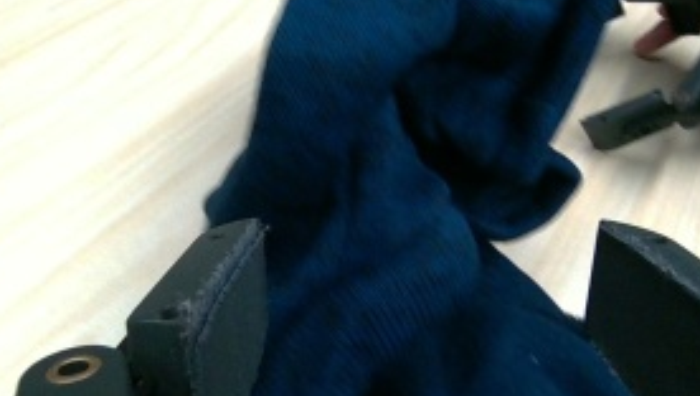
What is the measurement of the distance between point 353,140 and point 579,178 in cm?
10.8

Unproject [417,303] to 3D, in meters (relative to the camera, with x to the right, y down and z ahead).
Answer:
(0.019, 0.030, 0.154)

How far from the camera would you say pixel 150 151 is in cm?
26.0

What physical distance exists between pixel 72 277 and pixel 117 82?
0.112 m

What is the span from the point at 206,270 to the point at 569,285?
19.8 cm

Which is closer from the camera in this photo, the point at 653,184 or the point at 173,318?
the point at 173,318

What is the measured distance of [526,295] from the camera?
0.210 m

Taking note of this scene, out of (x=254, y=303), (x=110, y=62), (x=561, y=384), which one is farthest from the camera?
(x=110, y=62)

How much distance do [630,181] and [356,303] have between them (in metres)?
0.195

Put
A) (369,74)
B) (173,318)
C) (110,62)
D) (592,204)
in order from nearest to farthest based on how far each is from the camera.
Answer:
(173,318) → (369,74) → (592,204) → (110,62)

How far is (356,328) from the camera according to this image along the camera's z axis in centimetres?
15.2

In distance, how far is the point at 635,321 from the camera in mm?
85

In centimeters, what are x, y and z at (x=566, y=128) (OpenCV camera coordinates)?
(12.1, -3.9, 30.1)

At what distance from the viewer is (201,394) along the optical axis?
71 mm

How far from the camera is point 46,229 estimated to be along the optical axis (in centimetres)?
22.9

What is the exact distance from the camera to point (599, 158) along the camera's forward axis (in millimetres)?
288

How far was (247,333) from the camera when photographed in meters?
0.089

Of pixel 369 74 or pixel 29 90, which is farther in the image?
pixel 29 90

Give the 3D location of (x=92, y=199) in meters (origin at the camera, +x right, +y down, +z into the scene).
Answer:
(-0.109, 0.001, 0.240)

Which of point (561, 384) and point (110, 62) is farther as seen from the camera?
point (110, 62)

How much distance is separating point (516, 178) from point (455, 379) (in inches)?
3.00

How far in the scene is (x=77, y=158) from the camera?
25.3 centimetres

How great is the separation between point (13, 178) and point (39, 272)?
0.167 feet
